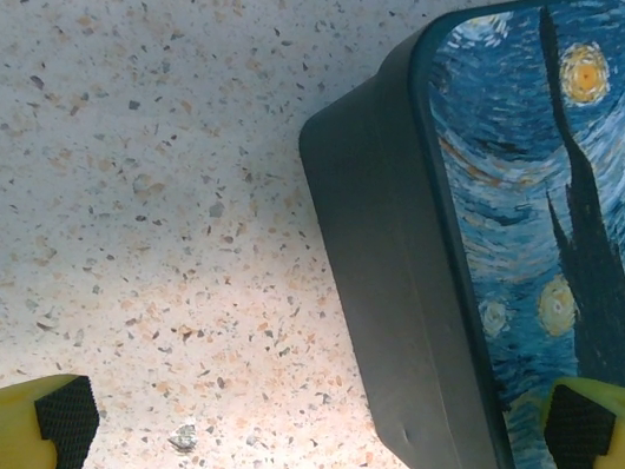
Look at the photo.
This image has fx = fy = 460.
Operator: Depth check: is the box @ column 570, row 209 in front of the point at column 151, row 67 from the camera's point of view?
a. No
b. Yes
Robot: b
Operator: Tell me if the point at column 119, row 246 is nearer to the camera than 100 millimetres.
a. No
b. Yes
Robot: a
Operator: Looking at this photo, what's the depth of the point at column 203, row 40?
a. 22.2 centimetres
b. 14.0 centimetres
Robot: b
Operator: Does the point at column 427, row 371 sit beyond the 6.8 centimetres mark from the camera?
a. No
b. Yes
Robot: b
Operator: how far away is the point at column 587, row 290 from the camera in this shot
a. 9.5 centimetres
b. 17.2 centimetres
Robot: a
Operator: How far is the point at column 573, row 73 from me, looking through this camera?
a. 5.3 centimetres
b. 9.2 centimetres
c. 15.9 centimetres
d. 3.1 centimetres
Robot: b
